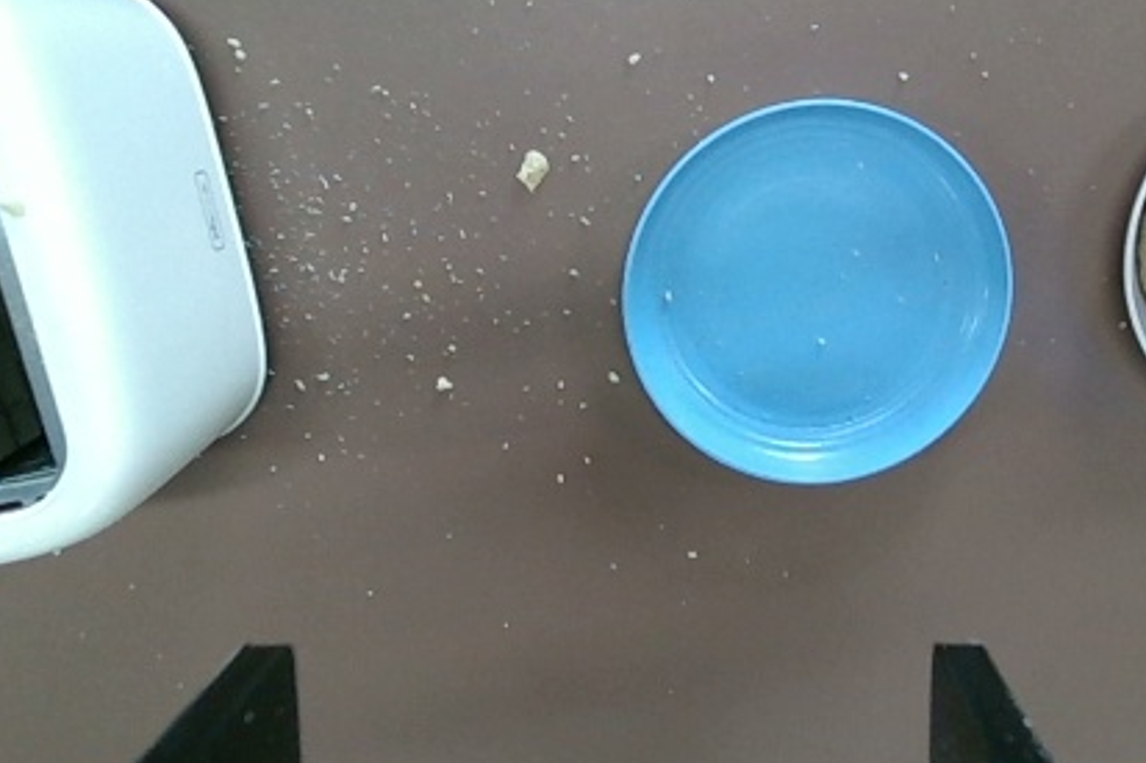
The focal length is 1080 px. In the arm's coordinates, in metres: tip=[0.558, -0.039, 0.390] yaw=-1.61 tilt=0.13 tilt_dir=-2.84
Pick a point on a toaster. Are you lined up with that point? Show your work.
Toaster: at (6, 123)
Where the gripper would land: (632, 224)
Gap right in the image ≈ -0.214 m
Gap up in the image ≈ 0.071 m
Image right, in the arm's axes = (cos(yaw), sin(yaw)) = (cos(-1.61), sin(-1.61)) = (-0.039, -0.999)
Image up, in the arm's axes = (-sin(yaw), cos(yaw)) = (0.999, -0.039)
Move = gap right × image right + gap up × image up = -0.214 × (-0.039, -0.999) + 0.071 × (0.999, -0.039) = (0.079, 0.211) m
New position = tip + move = (0.558, -0.039) + (0.079, 0.211) = (0.637, 0.172) m
Length of the move = √(0.079² + 0.211²) = 0.225 m
Lined up (within 0.02 m)? 0.225 ≥ 0.02, so no
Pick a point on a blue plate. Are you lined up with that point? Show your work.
Blue plate: at (817, 292)
Where the gripper would land: (632, 224)
Gap right in the image ≈ 0.094 m
Gap up in the image ≈ -0.037 m
Image right, in the arm's axes = (cos(yaw), sin(yaw)) = (cos(-1.61), sin(-1.61)) = (-0.039, -0.999)
Image up, in the arm's axes = (-sin(yaw), cos(yaw)) = (0.999, -0.039)
Move = gap right × image right + gap up × image up = 0.094 × (-0.039, -0.999) + (-0.037) × (0.999, -0.039) = (-0.041, -0.092) m
New position = tip + move = (0.558, -0.039) + (-0.041, -0.092) = (0.517, -0.131) m
Length of the move = √((-0.041)² + (-0.092)²) = 0.101 m
Lined up (within 0.02 m)? 0.101 ≥ 0.02, so no
